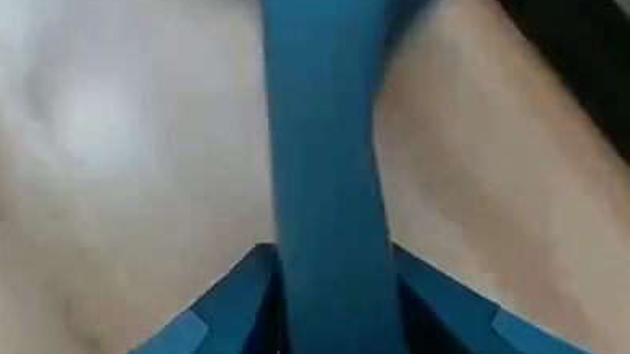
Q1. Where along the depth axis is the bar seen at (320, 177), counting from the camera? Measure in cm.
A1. 8.4 cm

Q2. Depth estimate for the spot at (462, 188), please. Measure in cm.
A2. 16.5 cm

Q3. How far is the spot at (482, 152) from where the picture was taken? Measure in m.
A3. 0.167 m

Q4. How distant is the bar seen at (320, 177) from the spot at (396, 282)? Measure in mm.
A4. 20 mm

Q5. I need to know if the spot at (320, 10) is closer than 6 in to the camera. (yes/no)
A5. yes

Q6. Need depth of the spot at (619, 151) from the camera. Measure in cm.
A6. 16.9 cm

